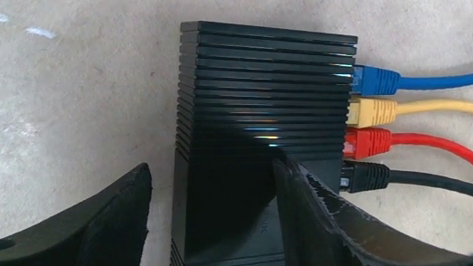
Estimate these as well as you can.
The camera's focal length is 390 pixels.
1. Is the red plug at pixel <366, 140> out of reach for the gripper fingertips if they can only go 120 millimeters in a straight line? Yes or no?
No
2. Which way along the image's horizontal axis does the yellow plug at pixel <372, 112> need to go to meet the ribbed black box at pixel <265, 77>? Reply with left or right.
Left
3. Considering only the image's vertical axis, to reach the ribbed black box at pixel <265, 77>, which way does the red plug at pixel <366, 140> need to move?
Up
